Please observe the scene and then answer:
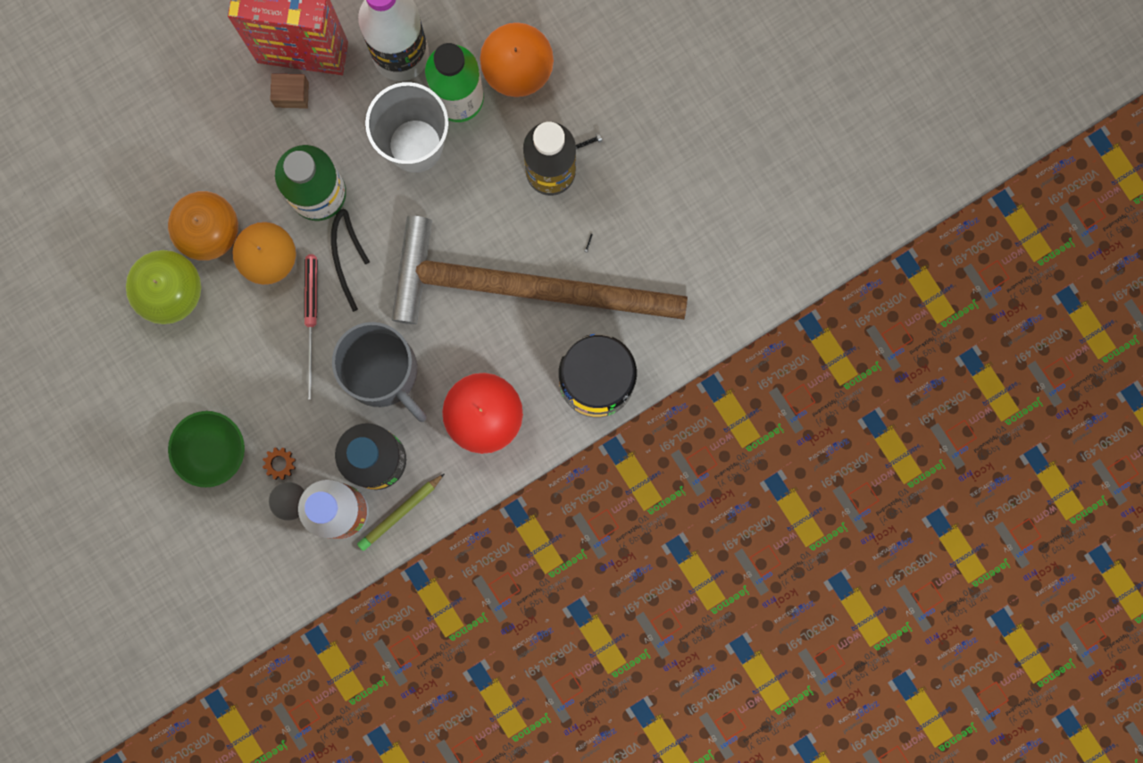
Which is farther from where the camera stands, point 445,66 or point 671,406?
point 671,406

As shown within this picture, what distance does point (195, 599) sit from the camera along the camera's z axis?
202.6 centimetres

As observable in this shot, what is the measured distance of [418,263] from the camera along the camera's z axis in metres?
2.033

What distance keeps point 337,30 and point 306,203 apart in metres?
0.182

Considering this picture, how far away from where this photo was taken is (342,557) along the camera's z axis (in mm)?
2030

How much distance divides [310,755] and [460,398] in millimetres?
839

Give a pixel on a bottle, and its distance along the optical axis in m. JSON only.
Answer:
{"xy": [333, 509], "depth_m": 1.865}

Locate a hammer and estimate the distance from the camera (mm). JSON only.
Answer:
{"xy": [511, 283], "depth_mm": 2030}

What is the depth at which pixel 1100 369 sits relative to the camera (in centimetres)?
266.6

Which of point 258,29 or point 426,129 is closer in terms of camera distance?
point 258,29

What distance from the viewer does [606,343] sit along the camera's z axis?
6.381 feet

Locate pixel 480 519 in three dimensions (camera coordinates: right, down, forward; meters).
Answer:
(-0.122, 0.186, 2.647)

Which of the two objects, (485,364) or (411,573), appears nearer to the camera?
(485,364)

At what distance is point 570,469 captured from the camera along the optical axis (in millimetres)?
2653

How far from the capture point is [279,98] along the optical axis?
203.7 centimetres

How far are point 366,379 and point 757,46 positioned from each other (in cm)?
54.3

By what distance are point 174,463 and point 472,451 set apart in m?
0.310

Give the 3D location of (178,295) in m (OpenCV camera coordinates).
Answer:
(-0.399, -0.088, 1.990)

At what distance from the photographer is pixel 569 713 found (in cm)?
262.5
